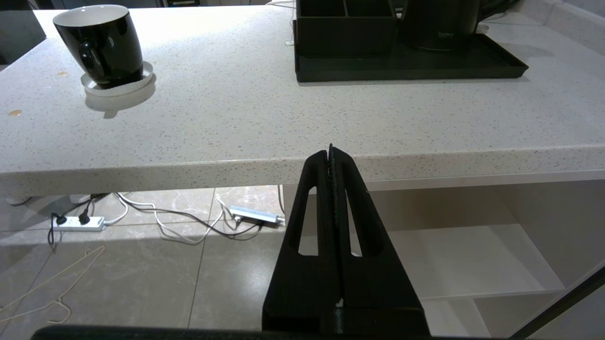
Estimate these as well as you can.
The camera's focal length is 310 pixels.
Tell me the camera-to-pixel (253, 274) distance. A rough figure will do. ~1135 mm
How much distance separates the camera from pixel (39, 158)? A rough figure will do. ~325 mm
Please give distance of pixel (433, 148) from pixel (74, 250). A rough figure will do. ~1413 mm
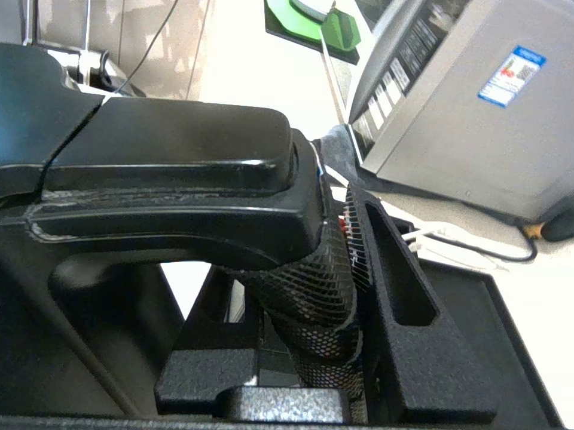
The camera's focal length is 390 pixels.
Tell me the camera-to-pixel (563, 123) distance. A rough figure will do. ~500 mm
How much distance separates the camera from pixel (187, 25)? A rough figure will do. ~1485 mm
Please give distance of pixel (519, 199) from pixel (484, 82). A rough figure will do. ~238 mm
